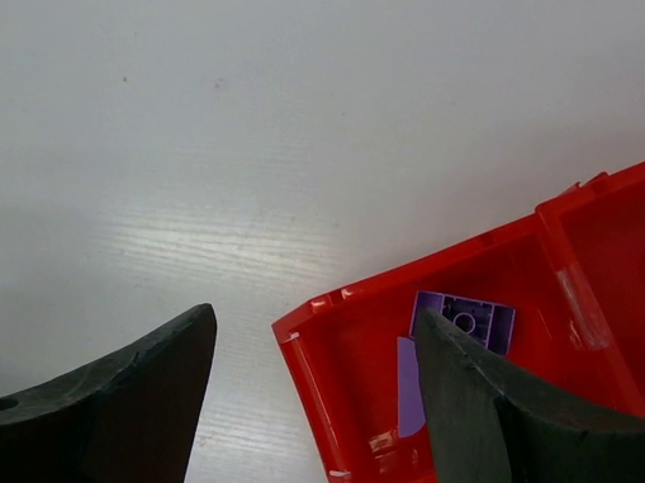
How far away does the spot at (194, 401) sit from the point where this was shot, in cm? No need to be exact. Tell me briefly.
Roughly 13 cm from the viewpoint.
Distance between the spot at (128, 285) and the spot at (584, 450) please
Use cm. No need to be exact. Tell me briefly.
Roughly 38 cm in a straight line.
At what distance from the camera does the spot at (233, 223) appear, in cm? No need to be exact. Tell me briefly.
About 37 cm from the camera.
What's the camera depth reading for the spot at (584, 450), in cm? No need to be exact. Tell me briefly.
5 cm.
Say how far the spot at (229, 170) is from the spot at (233, 223). Use cm. No need to be exact. Tell me briefly.
Best guess: 4 cm.
Q: distance between the spot at (390, 318) and the spot at (194, 401), in cm? No need to be exact. Tell me briefly.
About 23 cm, straight-line.
